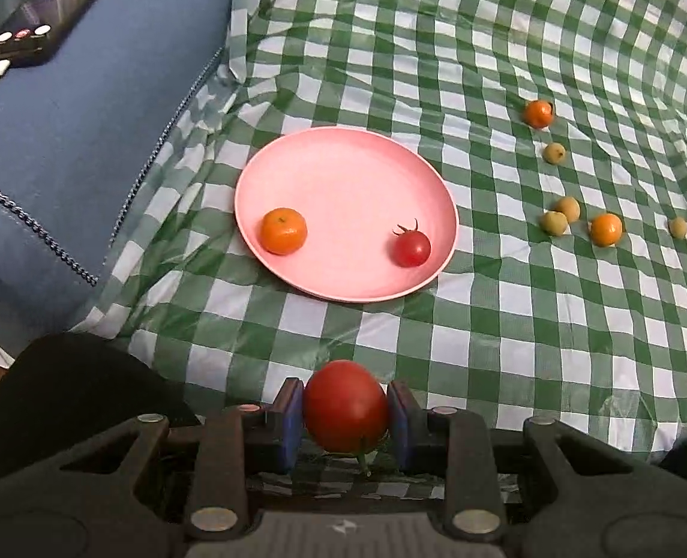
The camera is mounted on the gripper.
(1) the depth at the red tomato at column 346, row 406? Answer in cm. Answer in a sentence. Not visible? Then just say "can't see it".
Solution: From the lens, the red tomato at column 346, row 406 is about 12.3 centimeters away.
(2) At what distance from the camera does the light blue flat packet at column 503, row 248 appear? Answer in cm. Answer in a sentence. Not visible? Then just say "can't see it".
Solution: can't see it
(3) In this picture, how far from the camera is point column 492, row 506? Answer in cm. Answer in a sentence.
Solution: Point column 492, row 506 is at a depth of 6.1 centimeters.
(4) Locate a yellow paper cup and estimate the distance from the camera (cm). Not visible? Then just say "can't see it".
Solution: can't see it
